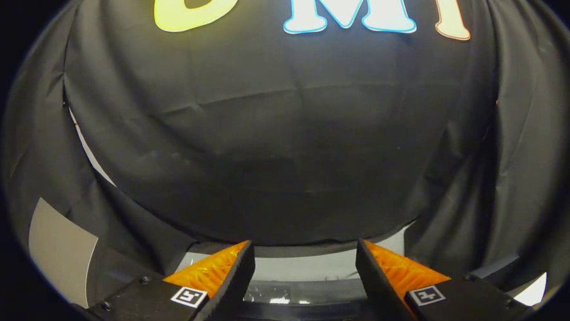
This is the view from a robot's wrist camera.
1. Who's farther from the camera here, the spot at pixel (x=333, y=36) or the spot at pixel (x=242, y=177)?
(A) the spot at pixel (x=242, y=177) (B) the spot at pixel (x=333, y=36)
(A)
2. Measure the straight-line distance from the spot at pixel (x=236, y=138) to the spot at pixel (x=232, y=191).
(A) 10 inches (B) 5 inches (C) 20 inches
(A)
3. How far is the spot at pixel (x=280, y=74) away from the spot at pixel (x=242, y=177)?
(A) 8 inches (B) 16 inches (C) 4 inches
(B)
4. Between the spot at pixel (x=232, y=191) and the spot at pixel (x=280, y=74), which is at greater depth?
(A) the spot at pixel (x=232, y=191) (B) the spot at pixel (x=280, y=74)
(A)
